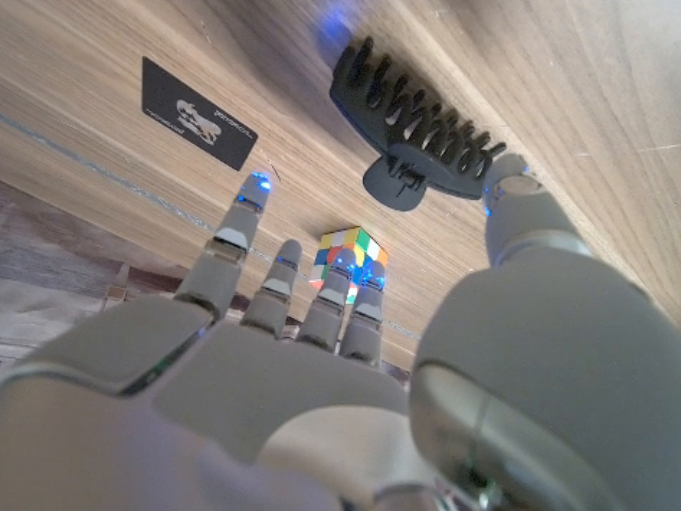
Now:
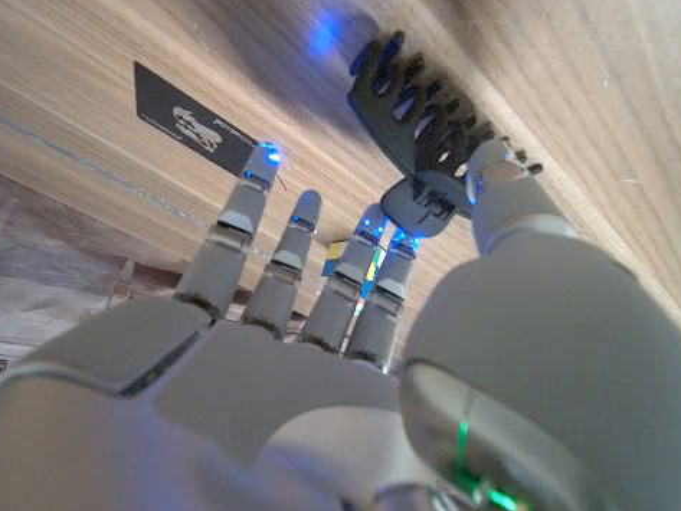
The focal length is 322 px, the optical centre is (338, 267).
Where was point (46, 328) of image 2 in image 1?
[41, 330]
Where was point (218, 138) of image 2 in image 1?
[217, 130]
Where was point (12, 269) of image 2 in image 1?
[7, 271]
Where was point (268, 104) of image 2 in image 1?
[265, 94]
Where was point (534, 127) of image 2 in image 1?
[497, 106]
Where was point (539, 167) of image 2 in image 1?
[504, 144]
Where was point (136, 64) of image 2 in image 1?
[144, 59]
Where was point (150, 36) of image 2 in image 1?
[159, 33]
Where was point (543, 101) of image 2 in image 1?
[502, 81]
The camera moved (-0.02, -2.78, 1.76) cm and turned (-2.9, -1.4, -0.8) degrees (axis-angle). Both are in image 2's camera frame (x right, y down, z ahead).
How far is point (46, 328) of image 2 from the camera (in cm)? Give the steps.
Match in image 1: (41, 330)
Lens distortion: small
Without the rotation = (41, 330) rotated by (2.9, 1.4, 0.8) degrees = (57, 308)
Shift in y = 308 - 328 = -20 px
Pixels from centre = 308 - 267 = 41 px
Depth = (focal length · move down - pixels from centre · move ahead) / shift = (322 · (-2.78) - 41 · 1.76) / (-20) = (-895.16 - 72.16) / (-20) = -967.32 / (-20) = 48.4 cm
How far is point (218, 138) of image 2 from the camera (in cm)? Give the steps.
Match in image 1: (217, 130)
Lens distortion: small, but non-square pixels can throw off triangulation
Depth by eye ≈ 24.0 cm
